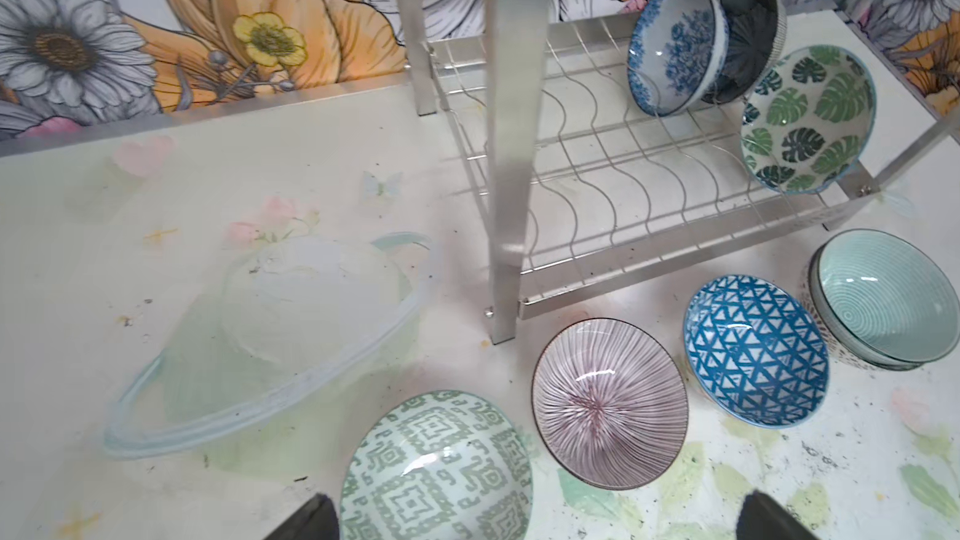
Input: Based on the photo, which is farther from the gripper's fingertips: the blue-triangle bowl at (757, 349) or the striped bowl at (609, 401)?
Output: The blue-triangle bowl.
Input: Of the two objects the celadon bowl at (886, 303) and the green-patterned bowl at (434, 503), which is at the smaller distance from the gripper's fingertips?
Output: The green-patterned bowl.
